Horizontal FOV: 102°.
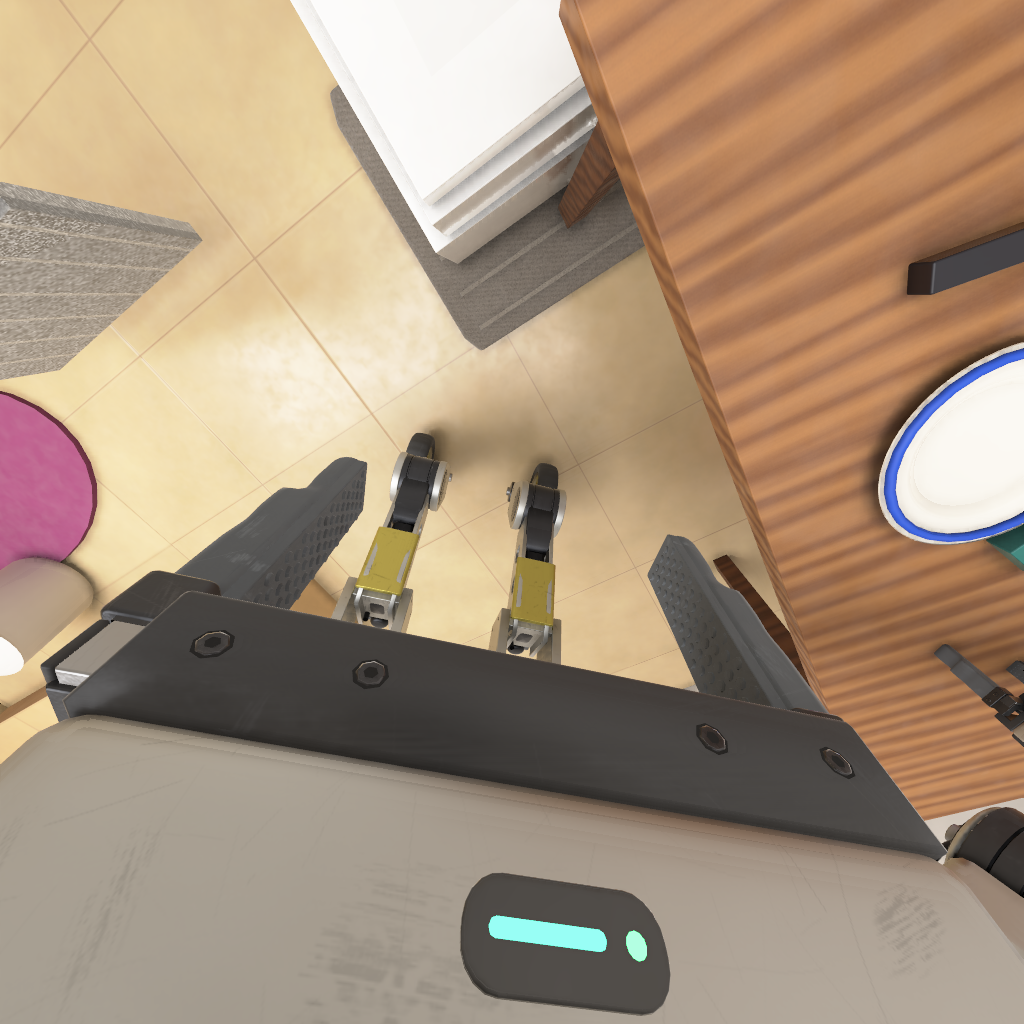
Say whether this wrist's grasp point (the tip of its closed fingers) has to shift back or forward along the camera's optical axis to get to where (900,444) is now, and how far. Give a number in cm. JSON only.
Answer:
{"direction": "forward", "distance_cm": 25.9}

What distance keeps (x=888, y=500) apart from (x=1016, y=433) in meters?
0.13

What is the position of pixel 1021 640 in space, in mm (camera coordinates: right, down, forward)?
(693, 175, 560)

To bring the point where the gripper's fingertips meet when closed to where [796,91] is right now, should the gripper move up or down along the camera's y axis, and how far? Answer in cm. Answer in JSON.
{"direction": "up", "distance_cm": 31.8}

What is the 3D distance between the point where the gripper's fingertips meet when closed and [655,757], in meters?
0.10

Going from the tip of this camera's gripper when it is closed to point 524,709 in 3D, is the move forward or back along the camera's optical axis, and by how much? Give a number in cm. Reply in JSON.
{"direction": "back", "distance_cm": 9.5}

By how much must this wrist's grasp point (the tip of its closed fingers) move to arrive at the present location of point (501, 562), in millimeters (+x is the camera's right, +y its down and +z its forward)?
(-39, 174, 1295)

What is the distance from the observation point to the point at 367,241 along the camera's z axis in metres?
1.01

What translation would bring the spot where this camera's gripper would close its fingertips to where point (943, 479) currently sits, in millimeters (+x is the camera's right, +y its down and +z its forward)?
(466, -39, 293)

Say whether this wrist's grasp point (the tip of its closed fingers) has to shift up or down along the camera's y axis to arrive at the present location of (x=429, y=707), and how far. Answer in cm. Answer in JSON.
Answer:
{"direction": "down", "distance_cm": 2.2}

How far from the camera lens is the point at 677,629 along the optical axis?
5.14 inches

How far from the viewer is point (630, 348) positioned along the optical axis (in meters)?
1.11

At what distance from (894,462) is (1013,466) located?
146 mm

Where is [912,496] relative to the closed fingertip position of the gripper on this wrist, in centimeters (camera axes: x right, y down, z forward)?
(43.3, -2.0, 29.3)

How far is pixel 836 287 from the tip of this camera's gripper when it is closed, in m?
0.41

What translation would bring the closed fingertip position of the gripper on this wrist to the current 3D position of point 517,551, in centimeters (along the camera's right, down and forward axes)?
(0.9, 7.1, 62.1)

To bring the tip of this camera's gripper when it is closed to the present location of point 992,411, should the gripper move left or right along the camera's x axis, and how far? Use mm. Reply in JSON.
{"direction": "right", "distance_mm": 479}

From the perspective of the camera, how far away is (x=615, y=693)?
0.209 ft

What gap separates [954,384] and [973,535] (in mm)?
191

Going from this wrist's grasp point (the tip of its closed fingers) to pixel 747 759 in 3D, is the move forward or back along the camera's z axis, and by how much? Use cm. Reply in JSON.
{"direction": "back", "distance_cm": 9.3}
